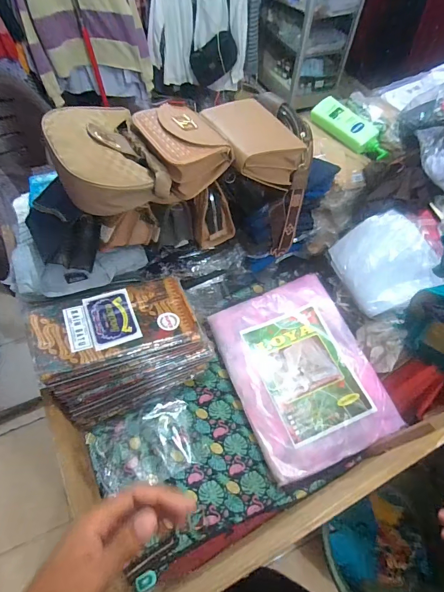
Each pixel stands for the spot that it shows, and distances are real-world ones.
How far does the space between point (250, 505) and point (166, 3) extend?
241.6 centimetres

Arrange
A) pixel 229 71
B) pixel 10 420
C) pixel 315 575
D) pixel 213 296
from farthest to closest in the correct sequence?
pixel 229 71 > pixel 10 420 > pixel 315 575 > pixel 213 296

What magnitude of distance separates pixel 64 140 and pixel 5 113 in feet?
5.222

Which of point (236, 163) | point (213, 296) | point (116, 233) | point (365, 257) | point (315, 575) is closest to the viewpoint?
point (236, 163)

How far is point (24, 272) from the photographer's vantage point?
2.334 ft

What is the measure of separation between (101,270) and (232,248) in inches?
12.21

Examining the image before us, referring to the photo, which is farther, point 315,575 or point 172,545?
point 315,575

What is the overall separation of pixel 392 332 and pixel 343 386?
0.169 m

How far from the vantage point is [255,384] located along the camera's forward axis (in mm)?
804

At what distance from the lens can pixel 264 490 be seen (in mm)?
741

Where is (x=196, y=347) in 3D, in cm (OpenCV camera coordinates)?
(-5.7, 11.3, 75.3)

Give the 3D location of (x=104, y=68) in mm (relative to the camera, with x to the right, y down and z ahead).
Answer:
(-652, -1258, 1898)

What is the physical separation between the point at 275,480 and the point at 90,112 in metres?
0.838

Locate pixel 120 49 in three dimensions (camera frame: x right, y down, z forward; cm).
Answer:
(-54.7, -133.3, 185.0)

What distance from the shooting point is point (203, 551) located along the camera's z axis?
678 millimetres

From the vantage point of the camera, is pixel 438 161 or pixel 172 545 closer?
pixel 172 545

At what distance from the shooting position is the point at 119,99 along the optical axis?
79.94 inches

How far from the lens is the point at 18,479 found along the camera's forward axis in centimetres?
128.0

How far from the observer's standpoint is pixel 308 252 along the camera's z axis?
2.966 ft

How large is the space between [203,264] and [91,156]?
1.149ft

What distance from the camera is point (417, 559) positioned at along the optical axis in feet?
3.718

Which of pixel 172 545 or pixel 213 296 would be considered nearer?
pixel 172 545

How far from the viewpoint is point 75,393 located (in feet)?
2.217
